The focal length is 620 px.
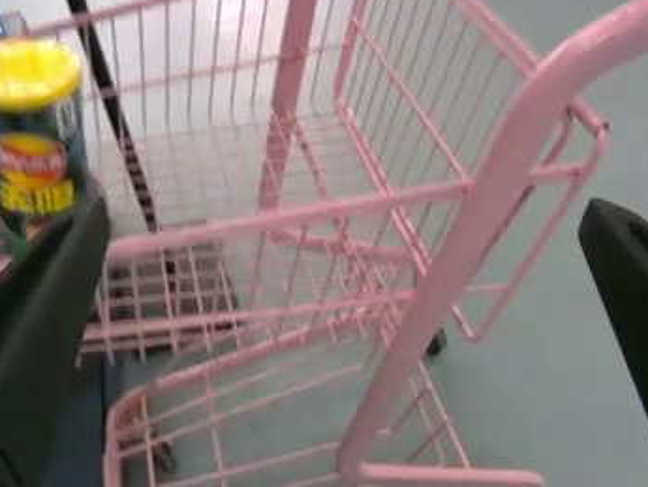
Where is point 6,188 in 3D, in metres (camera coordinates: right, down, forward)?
(-0.205, -0.035, 0.388)

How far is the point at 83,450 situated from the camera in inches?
35.78

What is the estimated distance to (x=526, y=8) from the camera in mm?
2046

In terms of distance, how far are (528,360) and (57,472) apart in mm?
814

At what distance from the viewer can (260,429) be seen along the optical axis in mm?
1042

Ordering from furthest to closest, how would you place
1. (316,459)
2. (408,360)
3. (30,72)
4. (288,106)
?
(316,459)
(288,106)
(408,360)
(30,72)

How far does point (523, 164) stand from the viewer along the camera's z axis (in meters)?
0.341

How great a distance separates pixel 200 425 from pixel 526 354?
0.601 m

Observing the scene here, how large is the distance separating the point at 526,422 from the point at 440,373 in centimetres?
16.4

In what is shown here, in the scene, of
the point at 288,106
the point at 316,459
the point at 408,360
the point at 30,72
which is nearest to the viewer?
the point at 30,72

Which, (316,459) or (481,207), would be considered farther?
(316,459)

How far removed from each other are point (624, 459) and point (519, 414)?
16.9cm

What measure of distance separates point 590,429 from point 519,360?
0.161 m

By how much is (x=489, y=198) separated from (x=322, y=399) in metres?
0.790

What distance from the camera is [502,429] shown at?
1.069m

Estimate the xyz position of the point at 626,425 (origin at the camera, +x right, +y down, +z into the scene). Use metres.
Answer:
(0.504, 0.306, 1.061)

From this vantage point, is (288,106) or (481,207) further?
(288,106)

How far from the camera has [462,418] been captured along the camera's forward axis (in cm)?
108.7

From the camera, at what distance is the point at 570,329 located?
1.185 m

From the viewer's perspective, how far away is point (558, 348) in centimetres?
116.1

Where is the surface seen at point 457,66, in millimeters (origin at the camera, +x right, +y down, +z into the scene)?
(371, -495, 1755)

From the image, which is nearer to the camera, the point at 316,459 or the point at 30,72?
the point at 30,72

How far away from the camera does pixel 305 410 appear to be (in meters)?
1.071
